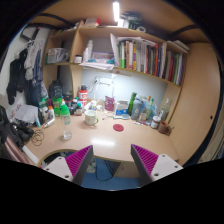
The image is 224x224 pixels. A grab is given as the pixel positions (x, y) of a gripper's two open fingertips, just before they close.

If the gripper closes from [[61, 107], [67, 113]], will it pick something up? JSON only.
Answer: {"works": true}

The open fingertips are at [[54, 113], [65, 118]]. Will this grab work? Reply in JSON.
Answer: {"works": false, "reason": "misses"}

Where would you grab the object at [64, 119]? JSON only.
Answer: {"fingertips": [[58, 109], [70, 112]]}

